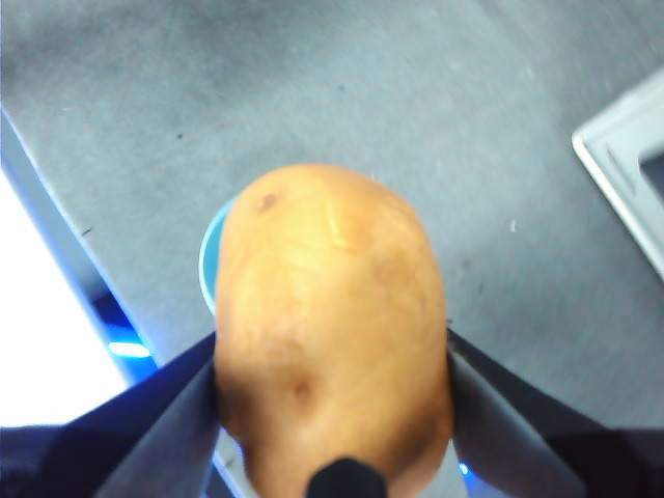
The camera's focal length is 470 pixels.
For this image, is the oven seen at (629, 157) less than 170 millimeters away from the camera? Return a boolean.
false

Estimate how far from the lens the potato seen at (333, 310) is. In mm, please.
92 millimeters

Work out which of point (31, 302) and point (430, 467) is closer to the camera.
point (430, 467)

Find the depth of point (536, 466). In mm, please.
88 millimeters

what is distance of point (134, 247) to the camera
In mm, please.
385 millimeters

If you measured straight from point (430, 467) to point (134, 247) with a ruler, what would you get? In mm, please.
342 millimeters

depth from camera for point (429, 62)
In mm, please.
425 millimeters

